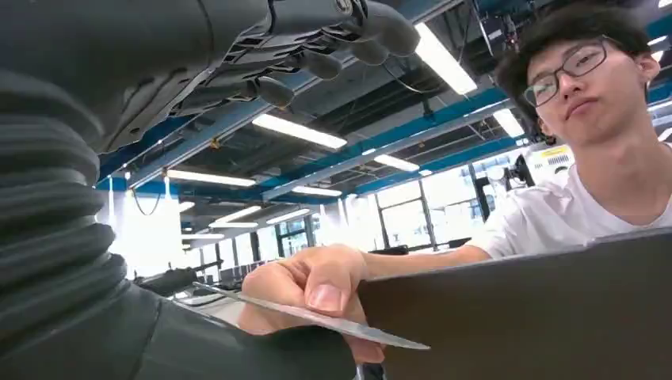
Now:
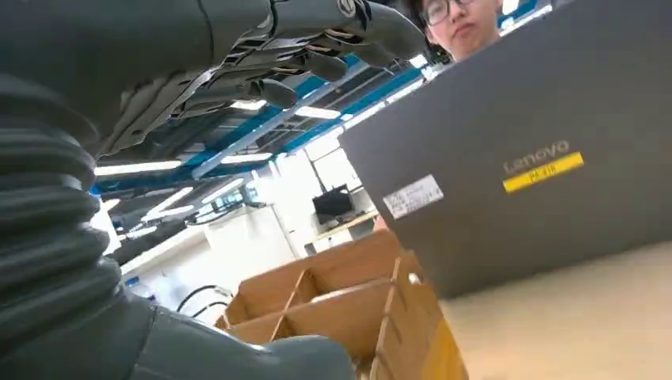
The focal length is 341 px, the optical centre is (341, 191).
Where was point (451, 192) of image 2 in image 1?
out of view
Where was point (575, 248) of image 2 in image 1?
out of view
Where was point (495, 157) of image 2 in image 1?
out of view
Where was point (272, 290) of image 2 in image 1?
out of view
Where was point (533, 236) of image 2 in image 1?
out of view
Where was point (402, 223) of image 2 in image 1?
out of view
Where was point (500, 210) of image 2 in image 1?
out of view
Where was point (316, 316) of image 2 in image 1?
out of view
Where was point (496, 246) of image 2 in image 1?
out of view
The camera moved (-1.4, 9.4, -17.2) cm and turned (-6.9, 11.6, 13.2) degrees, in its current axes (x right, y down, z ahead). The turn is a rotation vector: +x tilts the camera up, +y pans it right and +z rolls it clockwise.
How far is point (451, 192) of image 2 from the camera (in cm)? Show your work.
Match in image 1: out of view, so can't triangulate
Depth by eye: about 38.4 cm
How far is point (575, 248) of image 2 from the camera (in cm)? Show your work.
Match in image 1: out of view, so can't triangulate
Depth by eye: about 36.9 cm
